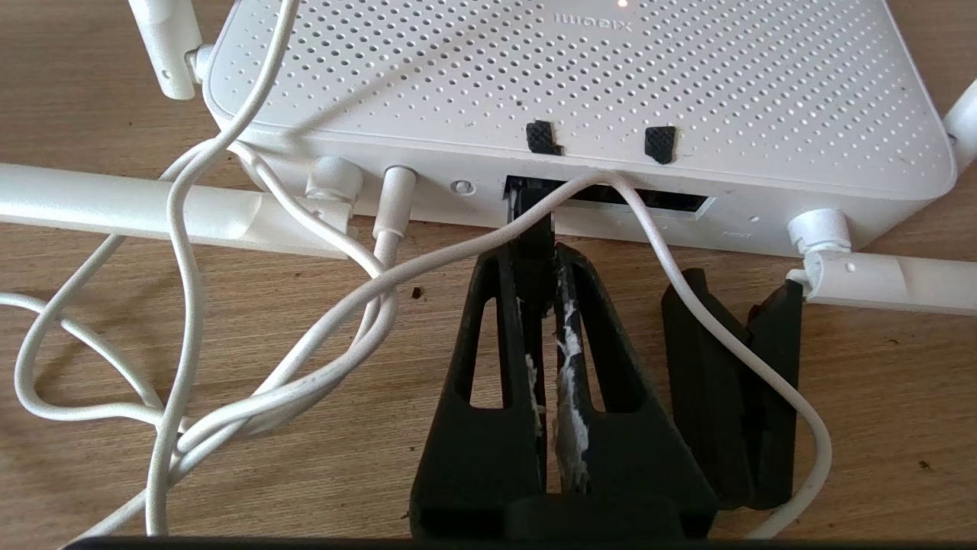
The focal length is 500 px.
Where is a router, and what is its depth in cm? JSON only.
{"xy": [418, 82], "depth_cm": 14.2}
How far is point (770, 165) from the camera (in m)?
0.142
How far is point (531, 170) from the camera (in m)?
0.140
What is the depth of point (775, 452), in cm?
12.1
